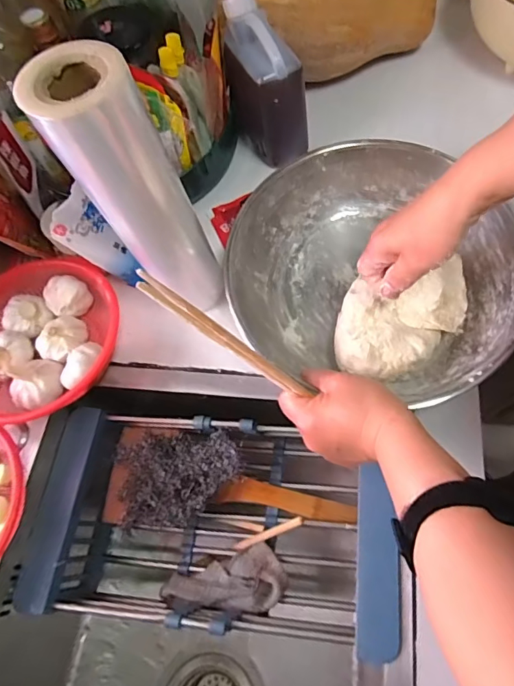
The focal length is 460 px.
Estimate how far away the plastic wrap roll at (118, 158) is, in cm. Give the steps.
Edges: (35, 55), (222, 297)
True size ≈ 27.2 cm
Size in the image = √((222 - 35)² + (297 - 55)²) = 306 px
Distance from the camera = focal length × true size / size in the image = 460 × 27.2 / 306 = 40.9 cm
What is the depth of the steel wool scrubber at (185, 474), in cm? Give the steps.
Edges: (115, 463), (241, 463)
True size ≈ 13.6 cm
Size in the image = 241 - 115 = 126 px
Distance from the camera = focal length × true size / size in the image = 460 × 13.6 / 126 = 49.7 cm
